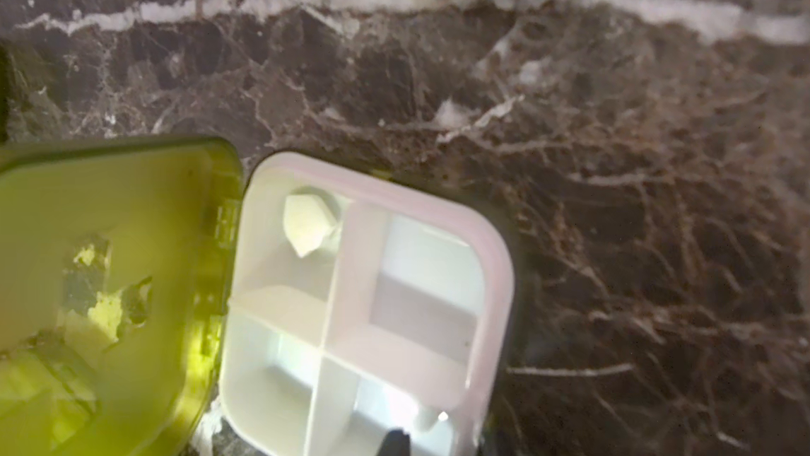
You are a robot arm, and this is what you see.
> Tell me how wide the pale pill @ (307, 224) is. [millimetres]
12
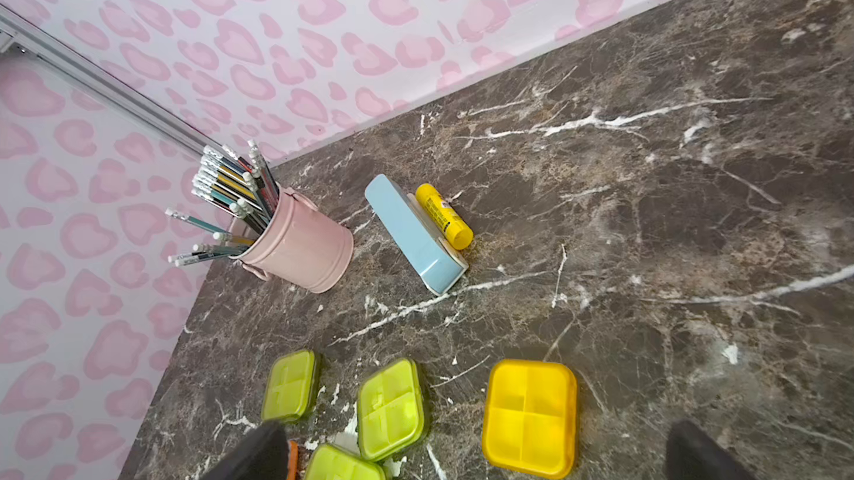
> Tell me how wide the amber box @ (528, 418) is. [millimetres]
71
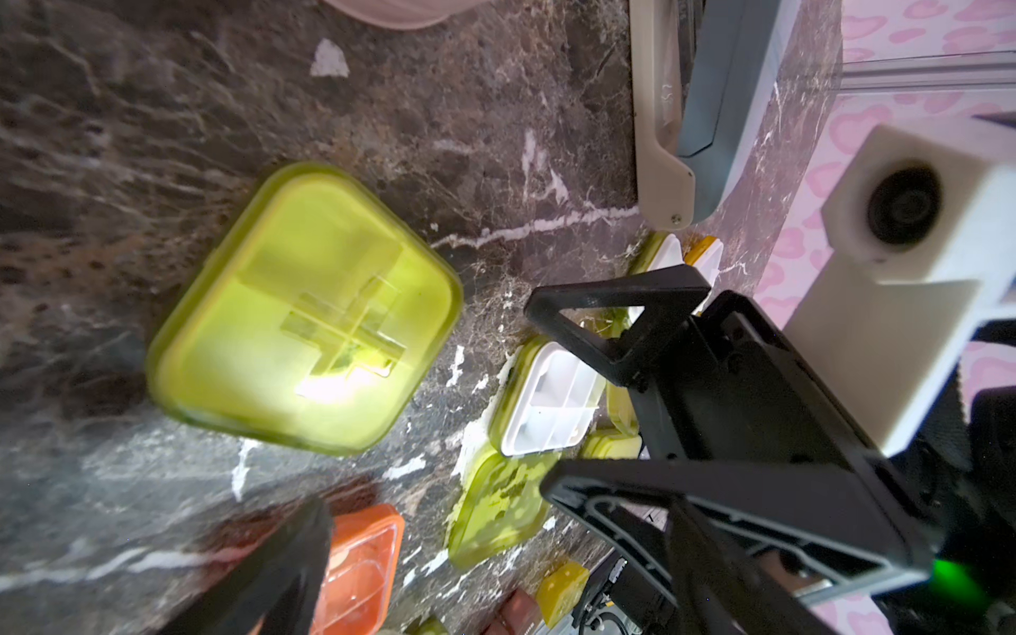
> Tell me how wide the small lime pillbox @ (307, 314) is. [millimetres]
69
